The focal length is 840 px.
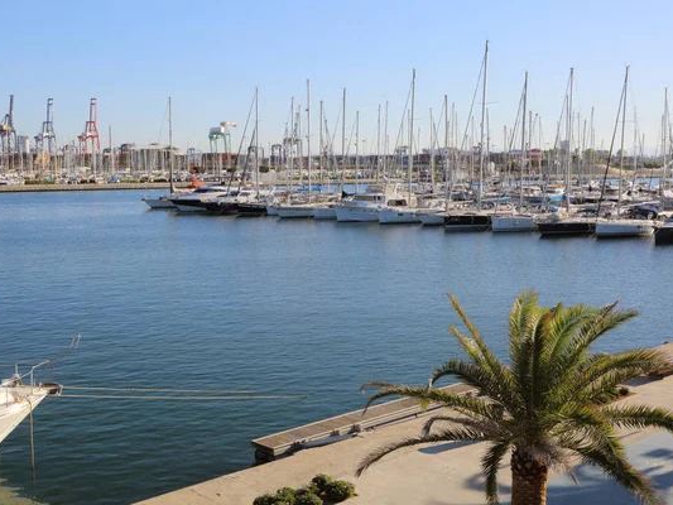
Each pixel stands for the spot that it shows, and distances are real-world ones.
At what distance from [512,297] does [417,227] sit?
114ft

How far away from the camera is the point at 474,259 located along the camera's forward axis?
52.8 metres

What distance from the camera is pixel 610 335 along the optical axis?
30.5 meters

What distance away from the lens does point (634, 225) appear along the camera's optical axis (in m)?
63.0

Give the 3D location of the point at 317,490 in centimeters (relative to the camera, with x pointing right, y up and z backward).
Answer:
(-31, -394, -1390)

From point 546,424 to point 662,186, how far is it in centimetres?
6795

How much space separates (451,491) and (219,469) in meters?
5.54

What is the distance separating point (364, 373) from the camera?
81.6 ft

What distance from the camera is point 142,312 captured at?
3458 cm

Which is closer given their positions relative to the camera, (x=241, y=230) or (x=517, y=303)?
(x=517, y=303)

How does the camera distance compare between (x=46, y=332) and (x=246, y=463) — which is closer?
(x=246, y=463)

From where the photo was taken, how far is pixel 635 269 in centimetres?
4805

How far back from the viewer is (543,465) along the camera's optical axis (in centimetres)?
1161

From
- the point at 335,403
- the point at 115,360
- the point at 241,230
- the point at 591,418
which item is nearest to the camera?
the point at 591,418

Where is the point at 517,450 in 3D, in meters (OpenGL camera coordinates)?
(2.53, -2.77, -11.82)

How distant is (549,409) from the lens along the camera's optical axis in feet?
38.3

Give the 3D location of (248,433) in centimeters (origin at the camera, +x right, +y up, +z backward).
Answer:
(-208, -426, -1972)

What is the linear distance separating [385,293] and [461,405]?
27762 mm

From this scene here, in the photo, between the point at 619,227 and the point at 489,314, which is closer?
the point at 489,314

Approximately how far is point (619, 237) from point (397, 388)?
5466 centimetres

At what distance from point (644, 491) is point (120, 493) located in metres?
10.2

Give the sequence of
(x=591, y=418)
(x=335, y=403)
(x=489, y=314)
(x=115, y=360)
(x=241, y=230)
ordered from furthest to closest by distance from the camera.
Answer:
(x=241, y=230), (x=489, y=314), (x=115, y=360), (x=335, y=403), (x=591, y=418)

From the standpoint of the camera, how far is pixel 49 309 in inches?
1388
